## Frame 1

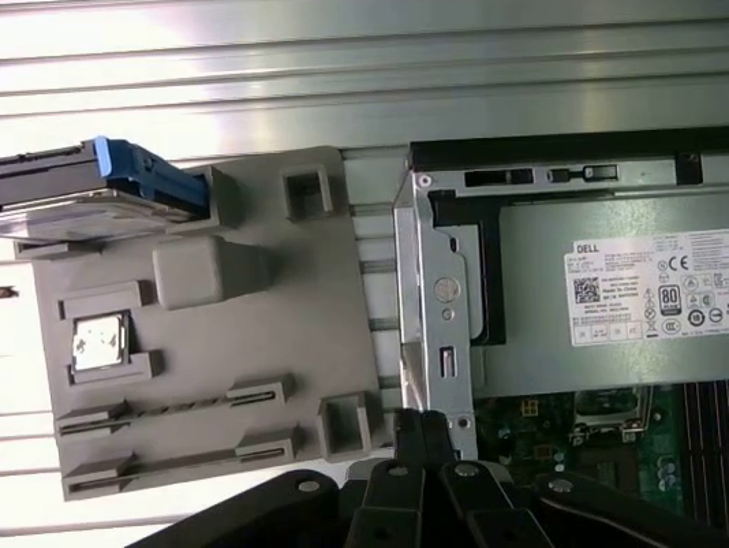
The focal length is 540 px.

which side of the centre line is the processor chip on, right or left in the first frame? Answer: left
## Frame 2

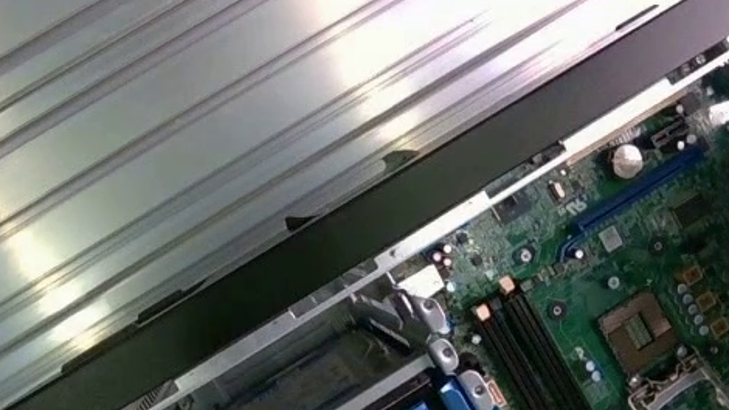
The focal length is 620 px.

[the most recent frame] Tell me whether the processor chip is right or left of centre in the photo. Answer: right
